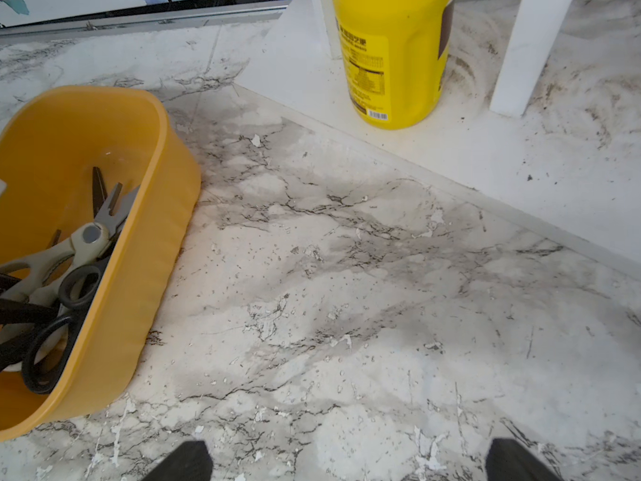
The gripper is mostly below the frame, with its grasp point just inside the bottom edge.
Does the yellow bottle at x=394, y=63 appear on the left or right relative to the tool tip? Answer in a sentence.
Aligning the TCP with the yellow bottle at x=394, y=63 requires a shift to the right.
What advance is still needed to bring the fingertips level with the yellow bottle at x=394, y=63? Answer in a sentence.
The axial distance from the jaws to the yellow bottle at x=394, y=63 is 6.6 in.
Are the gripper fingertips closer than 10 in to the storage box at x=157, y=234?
yes
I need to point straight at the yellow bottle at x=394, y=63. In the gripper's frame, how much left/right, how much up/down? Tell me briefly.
It's 1.3 in to the right and 4.4 in up.
